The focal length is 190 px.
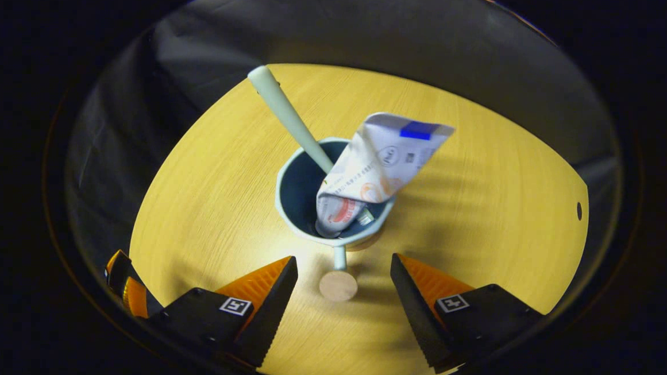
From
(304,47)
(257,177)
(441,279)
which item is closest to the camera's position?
(441,279)

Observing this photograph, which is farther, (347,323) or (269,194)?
(269,194)

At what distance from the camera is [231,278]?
0.196 m

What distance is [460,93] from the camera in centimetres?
27.4

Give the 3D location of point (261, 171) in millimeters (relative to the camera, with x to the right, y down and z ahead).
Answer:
(-107, -26, 257)

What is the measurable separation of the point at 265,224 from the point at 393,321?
21.2 centimetres

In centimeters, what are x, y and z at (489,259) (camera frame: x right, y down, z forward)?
(20.8, 11.3, 16.4)

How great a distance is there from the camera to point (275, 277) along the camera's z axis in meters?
0.108

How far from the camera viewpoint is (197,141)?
312 millimetres

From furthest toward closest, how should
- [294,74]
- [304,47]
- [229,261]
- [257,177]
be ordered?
[294,74] > [304,47] > [257,177] > [229,261]

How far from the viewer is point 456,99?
0.935 feet

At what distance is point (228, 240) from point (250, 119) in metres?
0.252

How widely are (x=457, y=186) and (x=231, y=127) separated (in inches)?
16.11

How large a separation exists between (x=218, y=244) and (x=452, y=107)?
492 mm

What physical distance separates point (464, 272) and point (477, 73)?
0.385 m

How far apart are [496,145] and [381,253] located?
0.985ft

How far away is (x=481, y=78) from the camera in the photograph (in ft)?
0.669

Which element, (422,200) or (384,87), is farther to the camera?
(384,87)

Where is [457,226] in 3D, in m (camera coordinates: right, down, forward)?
(0.157, 0.058, 0.193)

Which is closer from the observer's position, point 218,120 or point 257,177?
point 257,177

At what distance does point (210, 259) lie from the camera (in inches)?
8.22

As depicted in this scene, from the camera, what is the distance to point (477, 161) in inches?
8.82

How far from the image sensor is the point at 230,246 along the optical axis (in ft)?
0.706
